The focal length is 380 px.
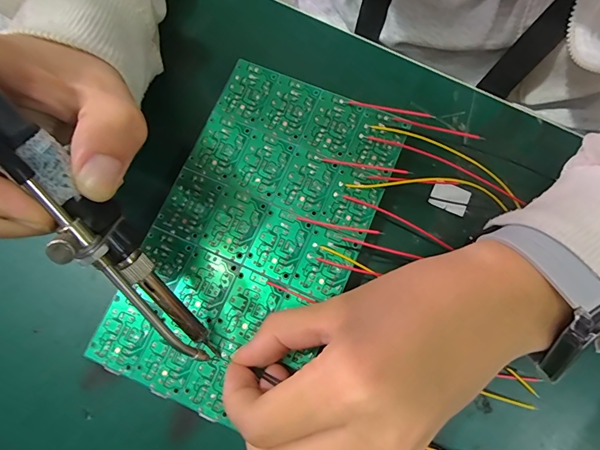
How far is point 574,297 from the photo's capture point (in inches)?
5.46

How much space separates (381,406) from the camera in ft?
0.383

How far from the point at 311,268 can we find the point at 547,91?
0.818ft

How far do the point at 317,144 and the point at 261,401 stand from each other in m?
0.127

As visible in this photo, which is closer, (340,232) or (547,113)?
(340,232)

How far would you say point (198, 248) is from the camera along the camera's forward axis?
193mm

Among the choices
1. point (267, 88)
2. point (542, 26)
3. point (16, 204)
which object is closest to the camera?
point (16, 204)

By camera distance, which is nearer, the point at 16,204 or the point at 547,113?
the point at 16,204

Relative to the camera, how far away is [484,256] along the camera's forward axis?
0.156 m

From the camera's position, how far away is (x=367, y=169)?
19.7 cm

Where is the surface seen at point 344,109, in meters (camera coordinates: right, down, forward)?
(0.024, -0.063, 0.205)

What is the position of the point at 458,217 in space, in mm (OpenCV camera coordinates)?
(85, -4, 204)

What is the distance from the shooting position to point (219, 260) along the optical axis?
191mm

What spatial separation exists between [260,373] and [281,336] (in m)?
0.021

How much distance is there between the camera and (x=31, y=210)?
120 mm

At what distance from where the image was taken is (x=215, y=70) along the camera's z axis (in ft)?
0.753

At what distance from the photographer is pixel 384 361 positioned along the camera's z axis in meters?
0.120

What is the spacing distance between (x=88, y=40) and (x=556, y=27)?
0.942 feet

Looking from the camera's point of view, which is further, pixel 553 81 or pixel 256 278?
pixel 553 81

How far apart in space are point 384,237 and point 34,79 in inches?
6.65

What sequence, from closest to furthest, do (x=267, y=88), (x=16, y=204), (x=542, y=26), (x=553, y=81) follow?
(x=16, y=204) → (x=267, y=88) → (x=542, y=26) → (x=553, y=81)

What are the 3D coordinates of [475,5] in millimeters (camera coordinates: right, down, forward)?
(130, -162, 280)

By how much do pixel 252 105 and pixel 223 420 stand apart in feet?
0.523
